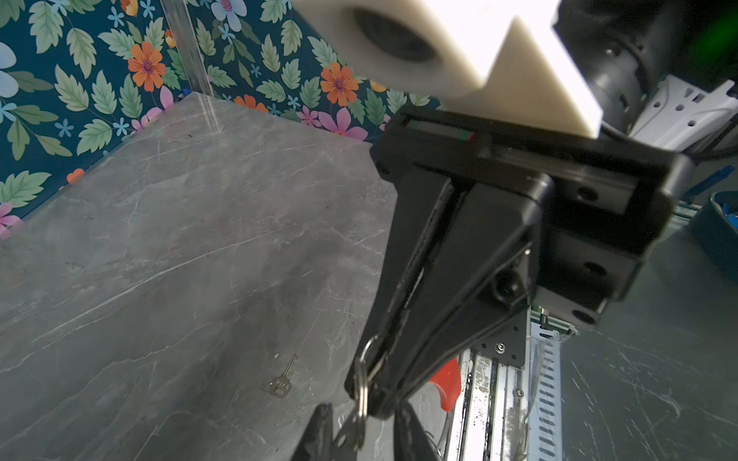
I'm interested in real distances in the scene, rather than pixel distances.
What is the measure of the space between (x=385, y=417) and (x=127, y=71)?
0.798 m

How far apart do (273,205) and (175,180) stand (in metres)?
0.193

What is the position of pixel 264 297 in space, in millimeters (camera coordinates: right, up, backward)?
(-152, -91, -452)

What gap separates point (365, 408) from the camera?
9.9 centimetres

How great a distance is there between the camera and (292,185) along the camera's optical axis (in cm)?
58.9

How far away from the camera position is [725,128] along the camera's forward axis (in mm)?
312

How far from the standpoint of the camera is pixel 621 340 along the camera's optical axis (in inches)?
17.63

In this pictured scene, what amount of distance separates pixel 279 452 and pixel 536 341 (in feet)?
1.169

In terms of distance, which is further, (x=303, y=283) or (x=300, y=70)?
(x=300, y=70)

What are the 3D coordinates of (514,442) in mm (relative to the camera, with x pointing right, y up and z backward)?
(170, -233, -365)

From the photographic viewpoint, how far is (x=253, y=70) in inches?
28.93

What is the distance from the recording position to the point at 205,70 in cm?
77.8

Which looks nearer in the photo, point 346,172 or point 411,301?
point 411,301

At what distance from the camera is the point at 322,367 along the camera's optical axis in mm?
400

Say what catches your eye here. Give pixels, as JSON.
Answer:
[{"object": "small silvery split ring", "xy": [361, 380]}]

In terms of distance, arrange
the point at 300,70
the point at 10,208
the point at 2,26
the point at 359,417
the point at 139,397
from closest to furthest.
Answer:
the point at 359,417 < the point at 139,397 < the point at 2,26 < the point at 10,208 < the point at 300,70

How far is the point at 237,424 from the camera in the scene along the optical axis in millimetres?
356

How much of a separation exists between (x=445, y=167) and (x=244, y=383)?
0.381m
